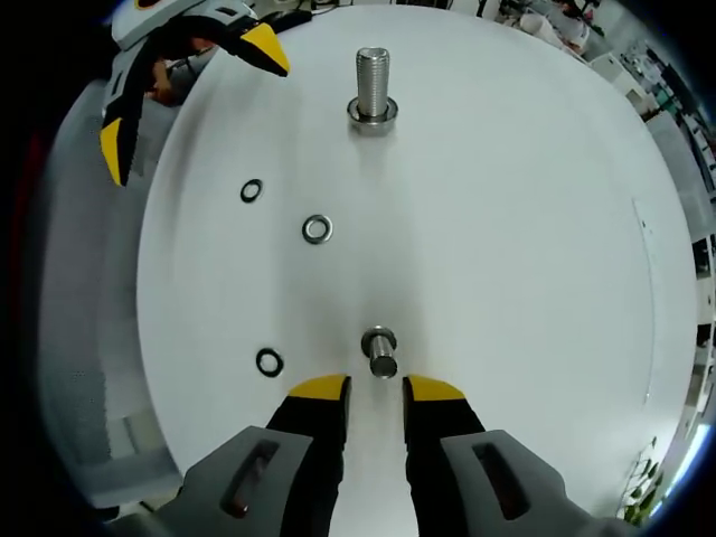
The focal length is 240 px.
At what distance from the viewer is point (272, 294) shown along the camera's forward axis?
0.14m

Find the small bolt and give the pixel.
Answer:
(380, 349)

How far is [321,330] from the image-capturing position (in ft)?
0.44

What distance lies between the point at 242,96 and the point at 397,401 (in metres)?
0.30

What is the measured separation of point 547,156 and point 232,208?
0.27m

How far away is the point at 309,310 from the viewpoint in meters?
0.14

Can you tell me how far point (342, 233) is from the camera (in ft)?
0.47

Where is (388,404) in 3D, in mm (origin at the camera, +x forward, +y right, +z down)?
(126, 14, 77)

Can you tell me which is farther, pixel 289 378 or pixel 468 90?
pixel 468 90

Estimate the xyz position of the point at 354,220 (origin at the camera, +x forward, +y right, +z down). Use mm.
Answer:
(143, -7, -33)

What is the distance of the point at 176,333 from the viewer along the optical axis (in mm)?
136

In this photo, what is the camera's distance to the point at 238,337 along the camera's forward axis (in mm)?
134

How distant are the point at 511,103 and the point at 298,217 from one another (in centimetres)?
23.9

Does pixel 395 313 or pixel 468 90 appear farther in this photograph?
pixel 468 90

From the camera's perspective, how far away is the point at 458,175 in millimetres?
147

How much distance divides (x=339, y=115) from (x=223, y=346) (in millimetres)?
191

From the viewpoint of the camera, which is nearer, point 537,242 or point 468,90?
point 537,242

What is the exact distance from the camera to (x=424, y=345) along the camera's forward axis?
131 mm
